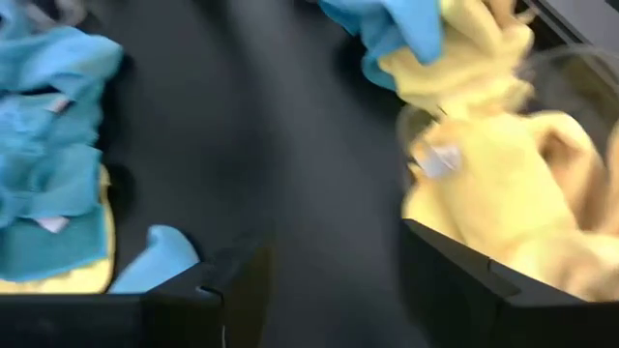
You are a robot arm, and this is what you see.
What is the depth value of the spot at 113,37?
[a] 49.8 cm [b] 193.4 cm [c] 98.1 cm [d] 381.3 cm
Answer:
[a] 49.8 cm
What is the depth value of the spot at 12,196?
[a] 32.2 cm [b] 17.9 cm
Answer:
[a] 32.2 cm
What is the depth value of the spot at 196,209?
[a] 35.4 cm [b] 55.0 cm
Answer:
[a] 35.4 cm
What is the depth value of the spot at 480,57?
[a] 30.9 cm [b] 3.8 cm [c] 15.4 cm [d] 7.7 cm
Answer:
[a] 30.9 cm
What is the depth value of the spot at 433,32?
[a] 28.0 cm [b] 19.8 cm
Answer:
[a] 28.0 cm
